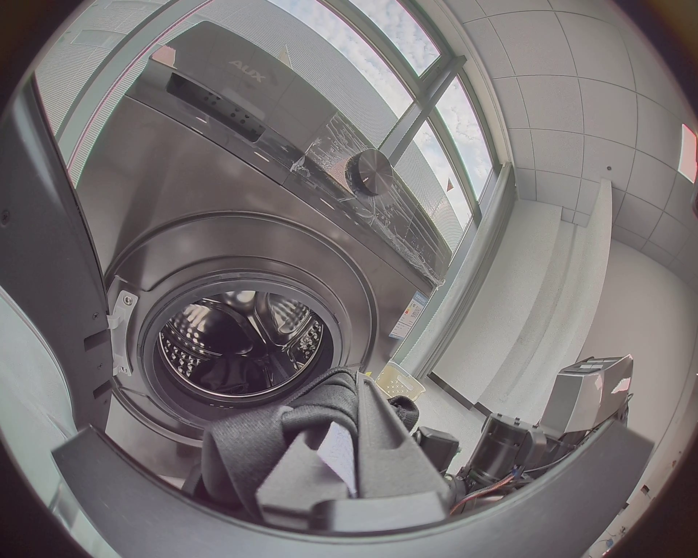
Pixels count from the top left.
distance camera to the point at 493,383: 1.72m.
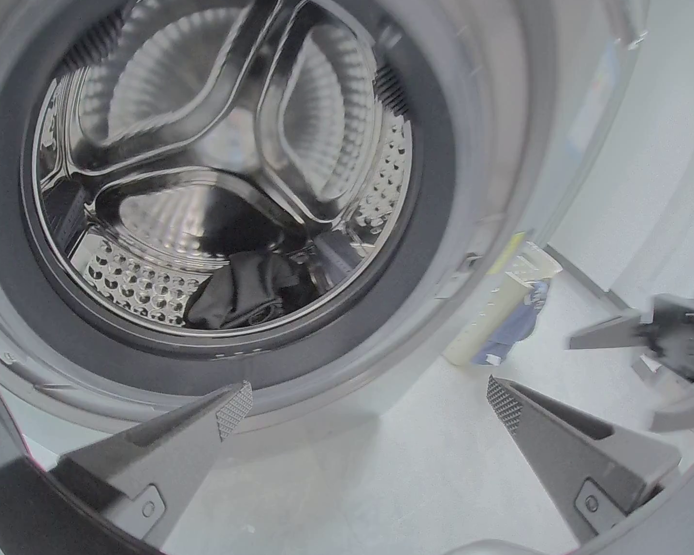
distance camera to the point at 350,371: 0.27m.
